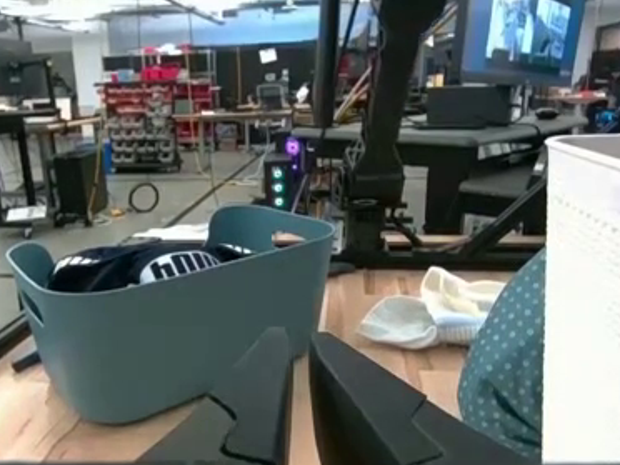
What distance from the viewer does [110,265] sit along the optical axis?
1.349ft

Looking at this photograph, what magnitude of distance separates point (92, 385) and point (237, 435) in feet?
1.025

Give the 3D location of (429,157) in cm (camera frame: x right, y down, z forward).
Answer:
(23.7, -15.1, 113.6)

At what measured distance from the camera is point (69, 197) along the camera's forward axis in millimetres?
3293

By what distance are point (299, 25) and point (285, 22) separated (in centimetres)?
11.5

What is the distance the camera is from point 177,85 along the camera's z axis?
4.414 metres

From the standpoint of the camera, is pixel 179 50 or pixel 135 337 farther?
pixel 179 50

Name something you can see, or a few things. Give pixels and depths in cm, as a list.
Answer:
- teal basket [165,324]: 34.2 cm
- dark striped cloth [125,265]: 42.0 cm

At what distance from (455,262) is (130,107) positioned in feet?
13.204

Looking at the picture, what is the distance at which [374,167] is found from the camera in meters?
0.669

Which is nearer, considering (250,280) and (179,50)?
(250,280)

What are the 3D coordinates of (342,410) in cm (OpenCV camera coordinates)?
(0.5, 2.6, 8.0)

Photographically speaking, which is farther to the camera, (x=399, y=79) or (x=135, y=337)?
(x=399, y=79)

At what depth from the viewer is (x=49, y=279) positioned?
40.3 centimetres

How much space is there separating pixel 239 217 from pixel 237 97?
13.723ft

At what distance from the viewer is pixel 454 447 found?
6.3 cm

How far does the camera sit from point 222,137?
181.50 inches

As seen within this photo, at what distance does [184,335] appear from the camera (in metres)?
0.353
